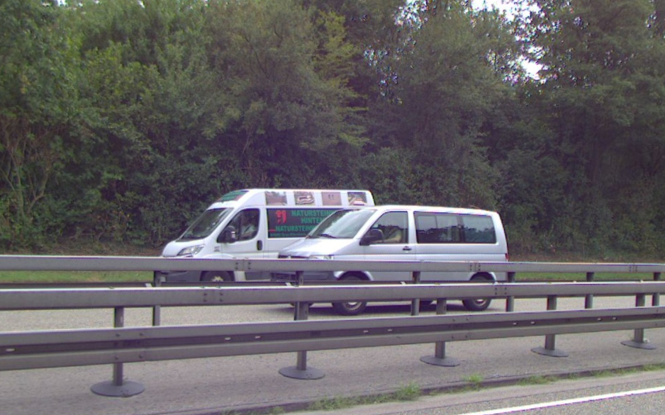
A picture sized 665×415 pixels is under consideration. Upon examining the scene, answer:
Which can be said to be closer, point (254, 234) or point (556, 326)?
point (556, 326)

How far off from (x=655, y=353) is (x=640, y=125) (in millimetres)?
34085

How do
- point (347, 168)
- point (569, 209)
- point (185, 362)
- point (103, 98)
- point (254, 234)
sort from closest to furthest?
point (185, 362), point (254, 234), point (103, 98), point (347, 168), point (569, 209)

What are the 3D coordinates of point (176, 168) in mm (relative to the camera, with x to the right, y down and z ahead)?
(-5466, -1274, 24195)

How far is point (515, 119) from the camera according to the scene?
122 ft

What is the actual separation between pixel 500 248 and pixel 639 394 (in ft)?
22.6

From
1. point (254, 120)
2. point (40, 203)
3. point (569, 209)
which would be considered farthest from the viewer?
point (569, 209)

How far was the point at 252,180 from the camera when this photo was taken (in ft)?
85.1

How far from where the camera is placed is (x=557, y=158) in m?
37.7

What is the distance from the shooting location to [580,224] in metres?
38.1

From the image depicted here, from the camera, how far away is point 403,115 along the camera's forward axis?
3169 centimetres

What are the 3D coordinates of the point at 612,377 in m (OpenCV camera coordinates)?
(3.26, 1.92, 8.18)

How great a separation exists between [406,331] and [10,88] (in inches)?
852

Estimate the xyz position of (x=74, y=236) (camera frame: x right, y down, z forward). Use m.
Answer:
(-8.49, 0.90, 22.57)

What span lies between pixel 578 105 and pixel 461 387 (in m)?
30.0

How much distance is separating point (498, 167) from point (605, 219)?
8.86m

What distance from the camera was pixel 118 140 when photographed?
25076 millimetres

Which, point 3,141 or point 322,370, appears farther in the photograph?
point 3,141

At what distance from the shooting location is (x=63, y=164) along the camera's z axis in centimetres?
2349

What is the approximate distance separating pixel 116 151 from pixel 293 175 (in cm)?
655

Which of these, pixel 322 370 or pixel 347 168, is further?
pixel 347 168

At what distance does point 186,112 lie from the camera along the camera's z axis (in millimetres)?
24168

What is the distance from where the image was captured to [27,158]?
2213 centimetres
